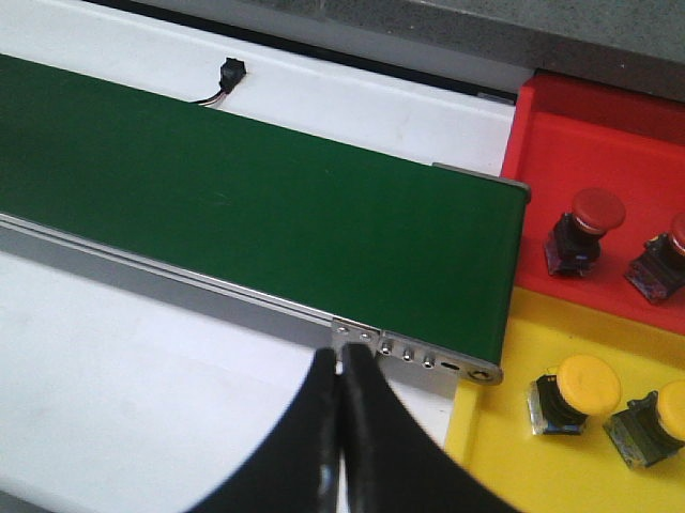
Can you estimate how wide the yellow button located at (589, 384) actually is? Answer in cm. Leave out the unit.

3.7

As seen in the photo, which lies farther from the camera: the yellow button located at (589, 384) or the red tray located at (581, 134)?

red tray

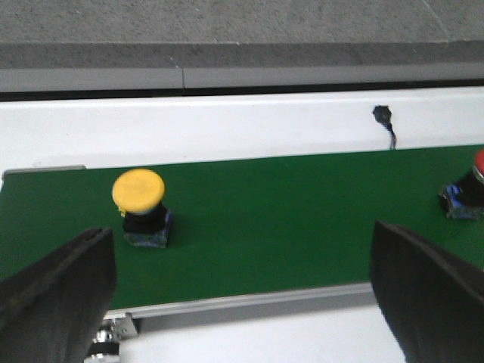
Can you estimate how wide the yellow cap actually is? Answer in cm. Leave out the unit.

3.8

